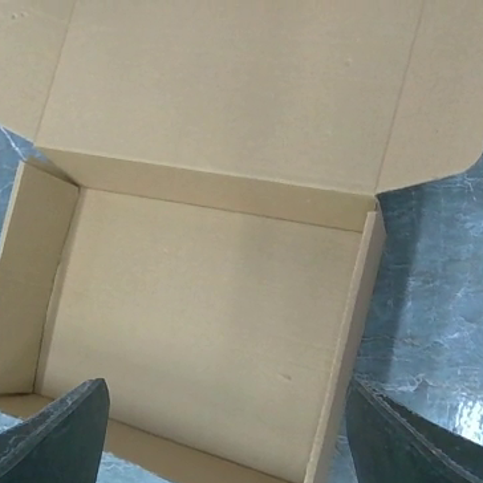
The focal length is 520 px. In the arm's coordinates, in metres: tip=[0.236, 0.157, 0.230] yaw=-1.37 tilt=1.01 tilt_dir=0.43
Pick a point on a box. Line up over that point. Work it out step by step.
Box: pixel (189, 258)
Where the gripper would land: (324, 381)
Error right in the image: about -0.110 m
Error up in the image: about 0.093 m
Image right, in the arm's axes = (cos(yaw), sin(yaw)) = (cos(-1.37), sin(-1.37)) = (0.199, -0.980)
Image up, in the arm's axes = (-sin(yaw), cos(yaw)) = (0.980, 0.199)
Move = error right * image right + error up * image up = -0.110 * (0.199, -0.980) + 0.093 * (0.980, 0.199) = (0.069, 0.126) m
Goal = tip + move = (0.236, 0.157) + (0.069, 0.126) = (0.305, 0.283) m
Length of the move = sqrt(0.069^2 + 0.126^2) = 0.144 m
Already lined up (within 0.02 m)? 0.144 >= 0.02, so no
